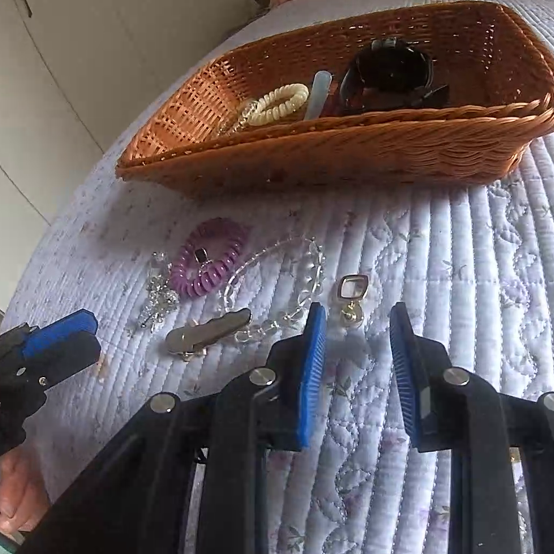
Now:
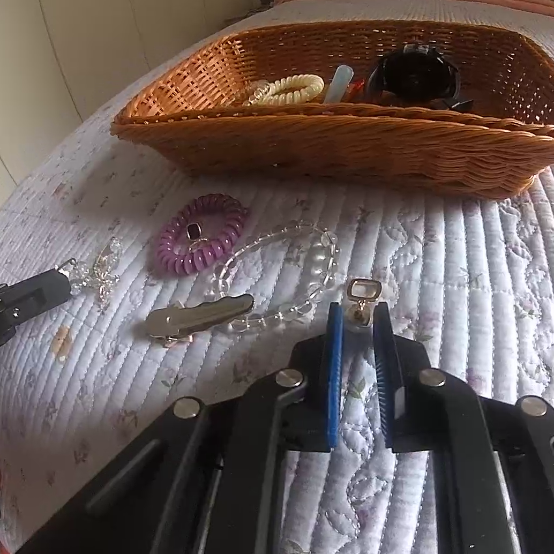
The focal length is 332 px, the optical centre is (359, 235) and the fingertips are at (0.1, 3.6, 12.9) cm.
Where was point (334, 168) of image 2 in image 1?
[322, 176]
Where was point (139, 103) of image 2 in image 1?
[138, 142]
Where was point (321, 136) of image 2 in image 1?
[295, 152]
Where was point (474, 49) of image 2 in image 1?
[454, 27]
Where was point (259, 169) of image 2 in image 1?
[256, 185]
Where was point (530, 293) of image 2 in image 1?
[517, 280]
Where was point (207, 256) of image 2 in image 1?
[213, 277]
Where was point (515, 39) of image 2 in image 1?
[492, 11]
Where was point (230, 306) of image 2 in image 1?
[233, 320]
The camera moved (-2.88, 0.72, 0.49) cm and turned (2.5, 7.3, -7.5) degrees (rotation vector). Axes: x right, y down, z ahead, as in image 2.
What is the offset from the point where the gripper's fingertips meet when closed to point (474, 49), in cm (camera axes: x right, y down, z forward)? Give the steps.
Match in image 1: (454, 27)
Lens distortion: large, but it has little effect on this depth
Without the rotation = (454, 27) rotated by (-2.5, -7.3, 7.5) degrees = (432, 63)
Shift in x = 432 - 474 = -42 px
Pixels from centre = 432 - 359 = 73 px
Depth = (focal length * move right - pixels from centre * move ahead) / shift = (332 * (-2.88) - 73 * 0.49) / (-42) = (-956.16 - 35.77) / (-42) = -991.93 / (-42) = 23.6 cm
Right of the camera: about 9.8 cm
Down from the camera: about -15.8 cm
Offset = (right, down, depth) - fingertips = (9.8, -15.8, 23.6) - (0.1, 3.6, 12.9) = (9.7, -19.4, 10.7) cm
Between the fingers? no
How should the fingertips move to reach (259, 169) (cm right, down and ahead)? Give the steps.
Match in image 1: (256, 185)
Lens distortion: small
Without the rotation = (256, 185) rotated by (-2.5, -7.3, 7.5) degrees = (215, 181)
Shift in x = 215 - 259 = -44 px
Pixels from centre = 215 - 359 = -144 px
Depth = (focal length * move right - pixels from centre * move ahead) / shift = (332 * (-2.88) - (-144) * 0.49) / (-44) = (-956.16 - (-70.56)) / (-44) = -885.6 / (-44) = 20.1 cm
Right of the camera: about -6.3 cm
Down from the camera: about -4.2 cm
Offset = (right, down, depth) - fingertips = (-6.3, -4.2, 20.1) - (0.1, 3.6, 12.9) = (-6.4, -7.8, 7.2) cm
Between the fingers? no
